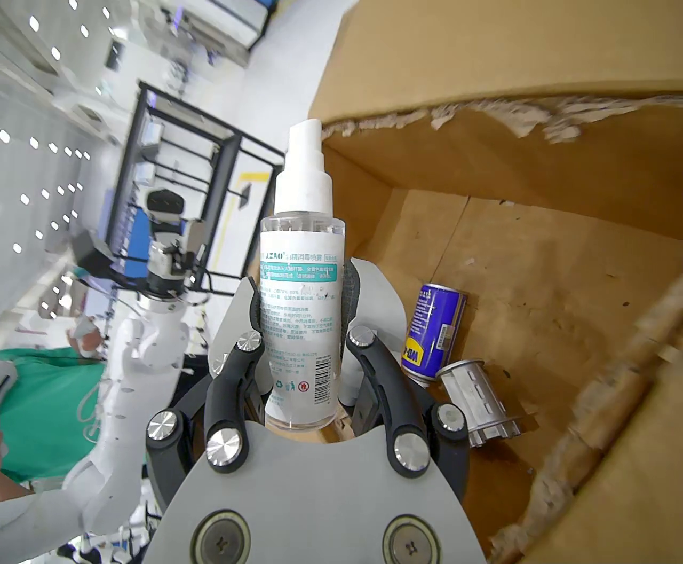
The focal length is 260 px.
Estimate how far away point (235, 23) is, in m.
3.301
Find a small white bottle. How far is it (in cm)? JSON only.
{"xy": [302, 240], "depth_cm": 10.1}
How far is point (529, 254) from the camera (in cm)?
23.1
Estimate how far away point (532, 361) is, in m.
0.214
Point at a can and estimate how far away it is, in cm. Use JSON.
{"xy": [439, 308], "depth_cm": 25.2}
